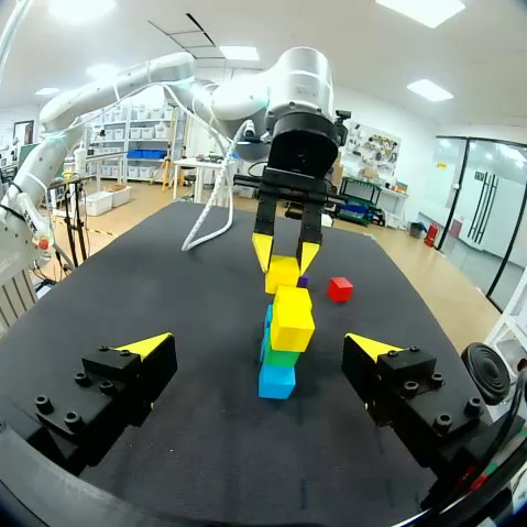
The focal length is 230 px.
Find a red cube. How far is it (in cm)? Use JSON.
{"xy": [340, 288], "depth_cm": 36.3}
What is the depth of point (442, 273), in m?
2.622
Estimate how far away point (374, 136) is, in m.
3.787
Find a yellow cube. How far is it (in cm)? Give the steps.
Location: (284, 270)
Edges: (266, 274), (298, 274)
Span in the image = 298 - 266 = 32 px
Physical span ≈ 3.2 cm
Distance = focal length * physical span / span in the image = 230 * 3.2 / 32 = 23.0 cm
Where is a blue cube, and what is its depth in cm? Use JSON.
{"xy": [276, 380], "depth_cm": 19.3}
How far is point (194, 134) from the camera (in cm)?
388.9
